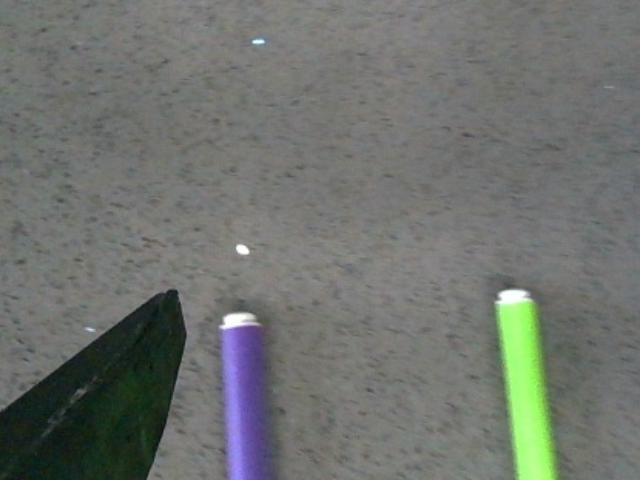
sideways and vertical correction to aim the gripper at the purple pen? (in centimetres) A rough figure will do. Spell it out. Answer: five centimetres left and thirteen centimetres down
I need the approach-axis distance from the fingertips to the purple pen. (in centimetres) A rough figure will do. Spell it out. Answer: seven centimetres
